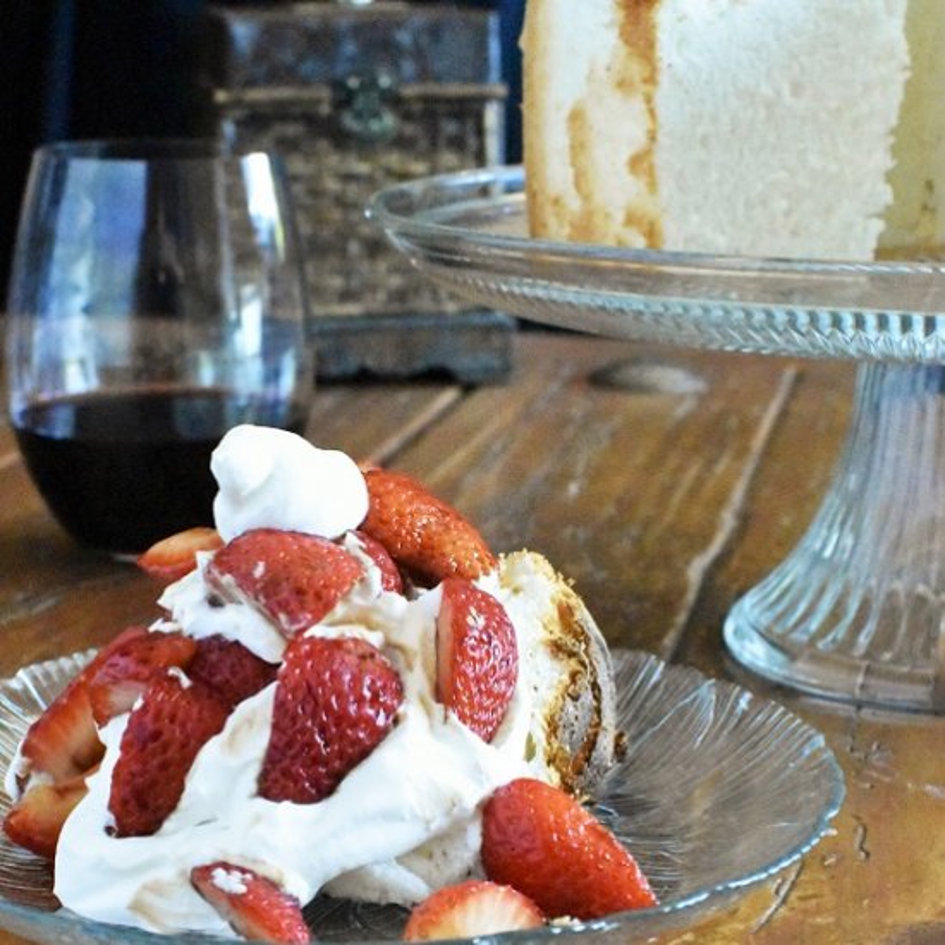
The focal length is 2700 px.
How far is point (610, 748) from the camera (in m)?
0.645
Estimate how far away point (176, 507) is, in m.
0.847
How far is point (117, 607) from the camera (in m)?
0.810
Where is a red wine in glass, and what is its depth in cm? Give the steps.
Position in the image: (131, 459)
Opposite edges: (35, 480), (303, 425)
Span in the image = √((303 - 35)² + (480 - 425)²) = 274 px
Real span ≈ 8.6 cm
Distance from the camera = focal length × real span / span in the image = 2700 × 8.6 / 274 = 84.7 cm
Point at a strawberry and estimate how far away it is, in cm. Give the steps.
Position in the image: (327, 715)
Opposite edges: (282, 799), (363, 641)
Span in the image = √((363 - 282)² + (799 - 641)²) = 178 px
Real span ≈ 3.7 cm
Distance from the camera = focal length × real span / span in the image = 2700 × 3.7 / 178 = 56.1 cm
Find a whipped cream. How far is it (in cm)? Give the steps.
Position in the image: (284, 485)
Opposite edges: (210, 468), (366, 500)
Span in the image = √((366 - 210)² + (500 - 468)²) = 159 px
Real span ≈ 3.6 cm
Distance from the camera = focal length × real span / span in the image = 2700 × 3.6 / 159 = 61.1 cm
